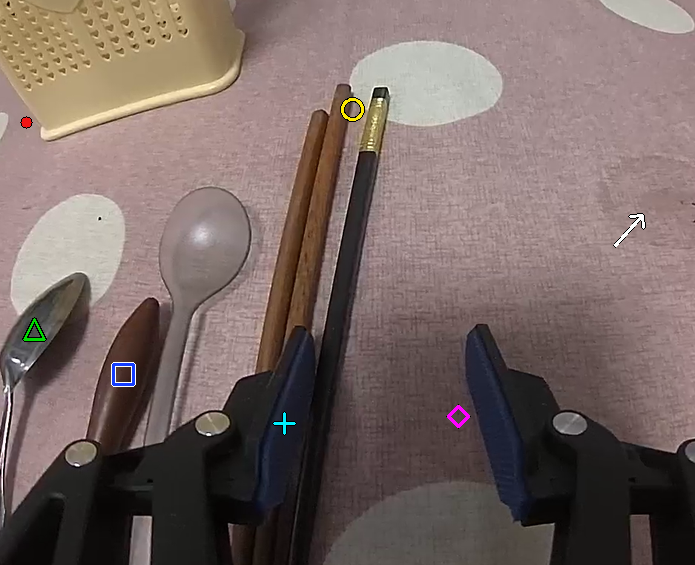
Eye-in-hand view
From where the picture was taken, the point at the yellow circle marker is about 19.3 cm away.
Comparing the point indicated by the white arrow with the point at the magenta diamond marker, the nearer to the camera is the point at the magenta diamond marker.
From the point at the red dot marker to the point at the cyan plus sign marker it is 29.4 cm.
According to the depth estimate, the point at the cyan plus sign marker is 8.9 cm from the camera.
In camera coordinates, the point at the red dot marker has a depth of 24.5 cm.
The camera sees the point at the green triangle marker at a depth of 14.2 cm.
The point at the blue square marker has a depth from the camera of 13.1 cm.
